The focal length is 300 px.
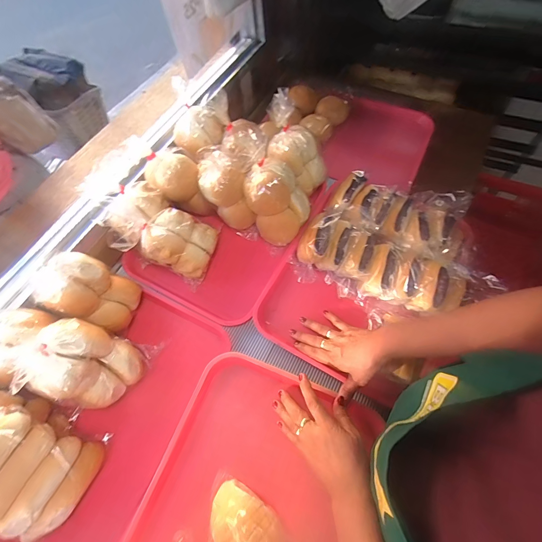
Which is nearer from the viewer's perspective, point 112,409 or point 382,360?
point 382,360

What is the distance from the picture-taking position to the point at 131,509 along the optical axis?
456 millimetres

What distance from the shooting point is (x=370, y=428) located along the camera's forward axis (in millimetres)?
462

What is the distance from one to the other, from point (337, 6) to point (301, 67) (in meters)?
0.35

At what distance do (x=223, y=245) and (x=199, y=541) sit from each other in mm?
475

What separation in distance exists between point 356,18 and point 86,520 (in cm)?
114.6

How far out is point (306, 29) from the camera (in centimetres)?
88.8

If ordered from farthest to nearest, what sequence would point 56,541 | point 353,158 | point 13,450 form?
point 353,158
point 56,541
point 13,450

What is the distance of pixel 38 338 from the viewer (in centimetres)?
41.5

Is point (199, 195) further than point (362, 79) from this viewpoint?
No

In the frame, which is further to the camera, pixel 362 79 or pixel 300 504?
pixel 362 79

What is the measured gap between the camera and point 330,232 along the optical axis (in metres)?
0.58

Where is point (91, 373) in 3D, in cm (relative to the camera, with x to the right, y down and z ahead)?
(-25.2, 14.4, 42.8)

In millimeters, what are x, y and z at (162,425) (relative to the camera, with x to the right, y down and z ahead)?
(-182, 259, 512)

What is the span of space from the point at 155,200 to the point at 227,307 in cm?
23.8

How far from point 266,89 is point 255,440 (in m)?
1.21

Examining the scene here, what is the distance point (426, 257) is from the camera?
1.790 feet

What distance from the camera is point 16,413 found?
15.16 inches

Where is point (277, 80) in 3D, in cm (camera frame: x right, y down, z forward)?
(2.6, -72.1, 115.2)

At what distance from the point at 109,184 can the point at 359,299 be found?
0.48 m

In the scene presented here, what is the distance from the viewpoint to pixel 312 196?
0.65m

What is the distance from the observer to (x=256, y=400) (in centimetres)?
49.3

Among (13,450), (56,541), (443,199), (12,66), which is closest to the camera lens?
(13,450)
